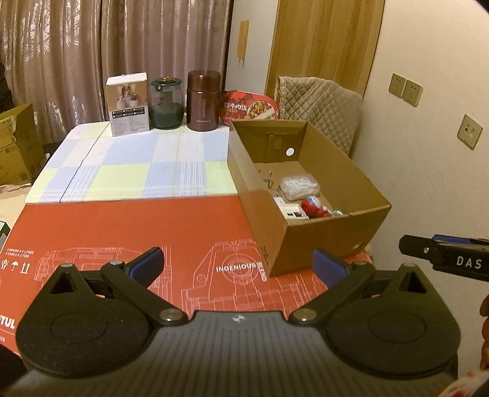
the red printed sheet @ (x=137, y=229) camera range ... 405 mm
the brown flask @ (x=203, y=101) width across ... 107 mm
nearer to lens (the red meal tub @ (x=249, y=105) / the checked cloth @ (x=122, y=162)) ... the checked cloth
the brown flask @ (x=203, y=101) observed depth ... 668 mm
